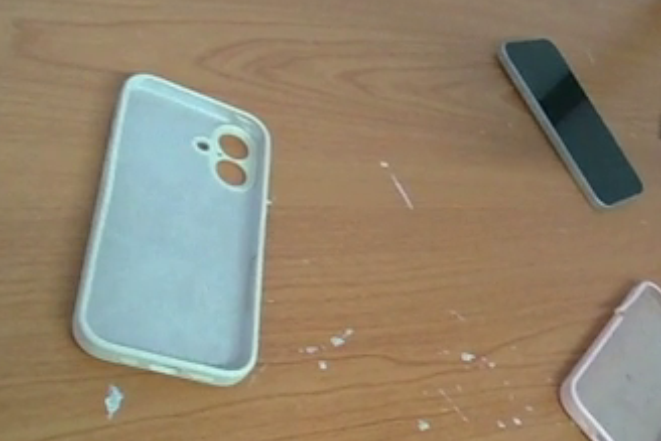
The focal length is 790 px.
gripper aperture needed for the pale phone case at (168, 297) (centimetres)? Answer: 7.7 cm.
